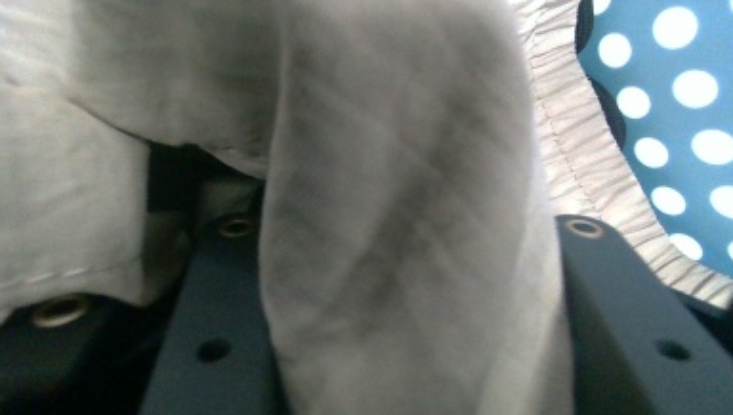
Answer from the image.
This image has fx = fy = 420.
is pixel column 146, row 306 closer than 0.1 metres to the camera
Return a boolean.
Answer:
True
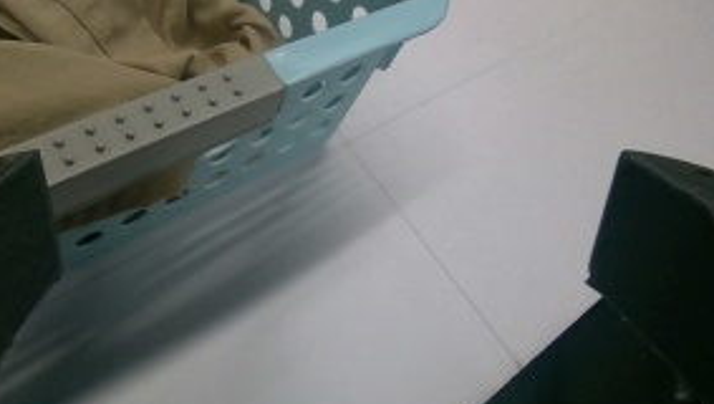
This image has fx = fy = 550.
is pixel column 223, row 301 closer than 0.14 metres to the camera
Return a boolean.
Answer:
False
